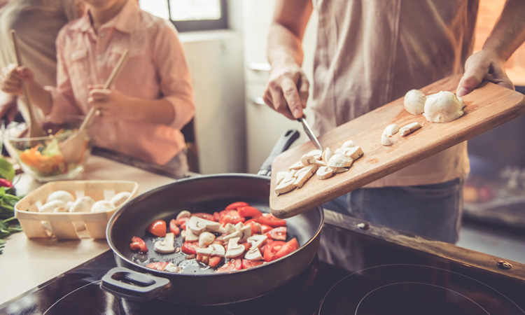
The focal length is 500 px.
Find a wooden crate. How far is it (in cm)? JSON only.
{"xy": [68, 218], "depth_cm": 80.7}
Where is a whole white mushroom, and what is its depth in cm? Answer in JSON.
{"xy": [443, 107], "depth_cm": 69.8}
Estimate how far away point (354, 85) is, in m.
0.957
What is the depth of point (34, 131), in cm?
111.0
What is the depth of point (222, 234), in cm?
79.9
